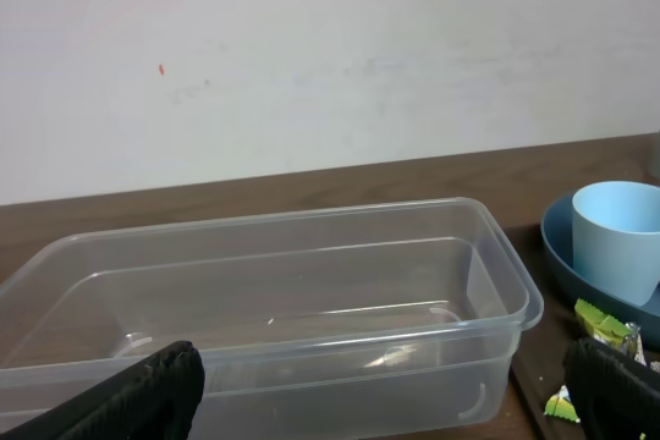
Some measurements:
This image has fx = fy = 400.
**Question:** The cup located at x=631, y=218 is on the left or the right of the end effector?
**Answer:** right

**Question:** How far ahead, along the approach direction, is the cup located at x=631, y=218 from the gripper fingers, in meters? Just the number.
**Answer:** 0.221

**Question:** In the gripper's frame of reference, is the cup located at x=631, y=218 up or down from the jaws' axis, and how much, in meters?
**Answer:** down 0.068

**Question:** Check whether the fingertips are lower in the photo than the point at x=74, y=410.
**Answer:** no

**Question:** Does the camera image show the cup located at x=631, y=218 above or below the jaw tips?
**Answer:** above

